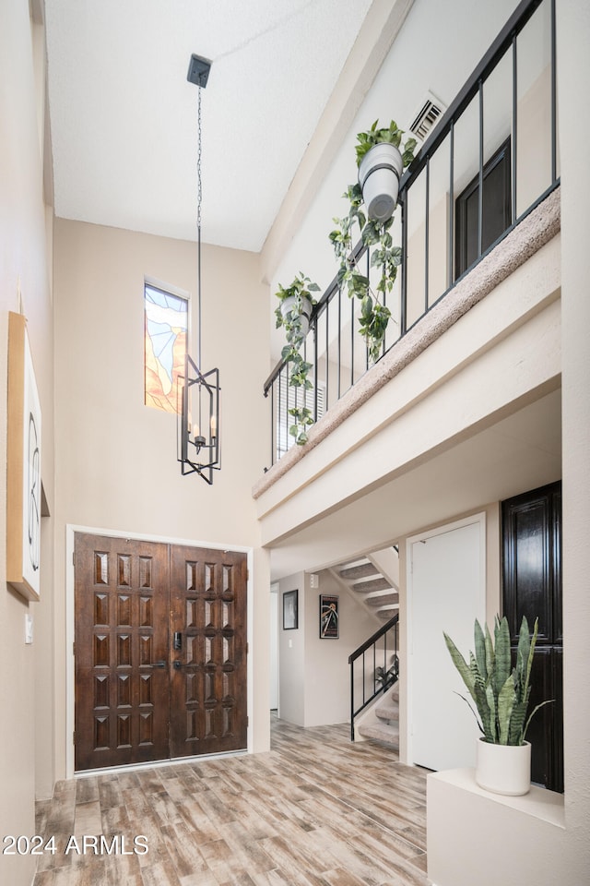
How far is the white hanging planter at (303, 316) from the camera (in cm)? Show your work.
Edges: (303, 298), (303, 335)
Physical size ≈ 27.9 cm
Size in pixels = 335 - 298 = 37 px
Focal length ≈ 600 px
Distance = focal length · physical size / size in pixels = 600 · 27.9 / 37 = 452.4 cm
